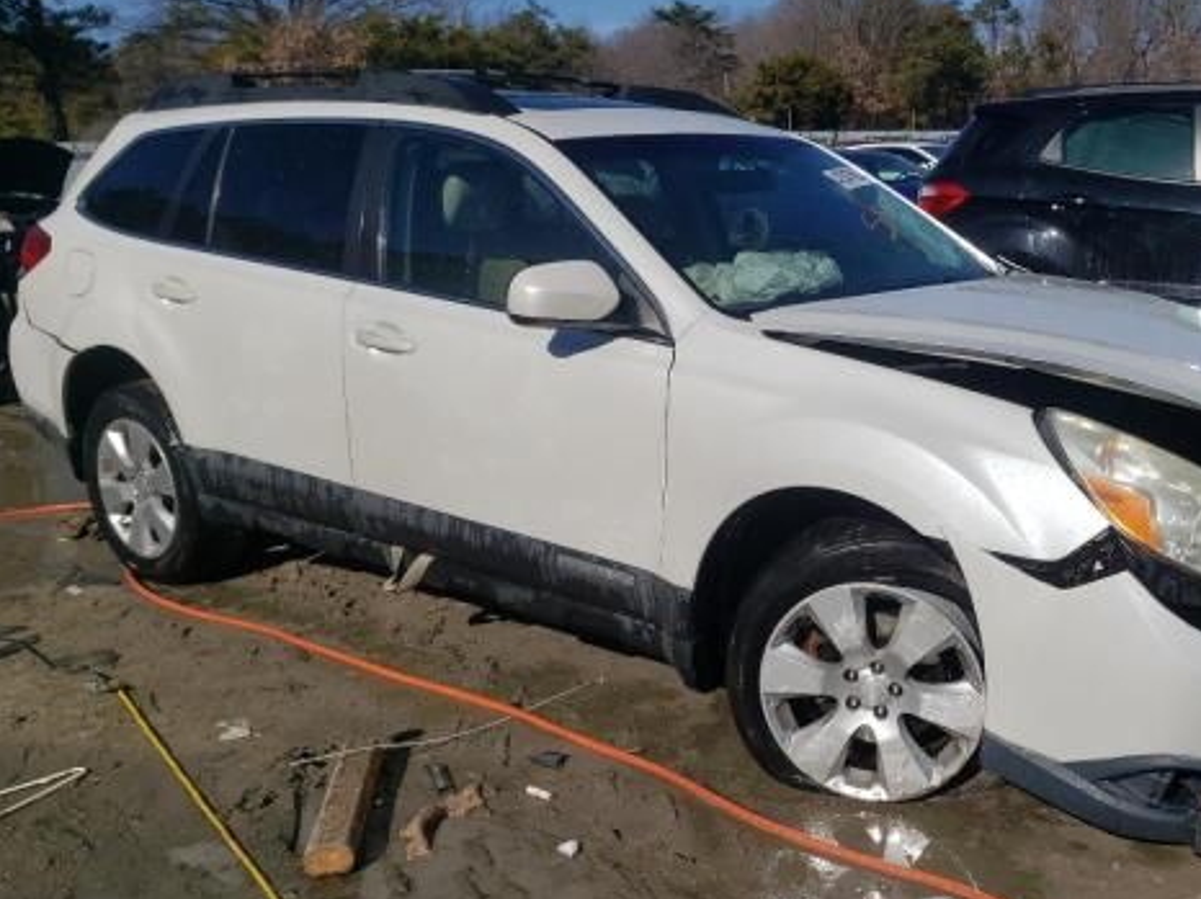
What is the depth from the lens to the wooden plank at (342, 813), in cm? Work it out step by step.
Edges: (357, 749), (326, 877)
Actual size across the view ≈ 31.4 cm
Apparent size = sqrt((357 - 326)^2 + (877 - 749)^2) = 132 px
Focal length ≈ 1320 px
Distance from the camera = focal length * actual size / apparent size = 1320 * 31.4 / 132 = 314.0 cm
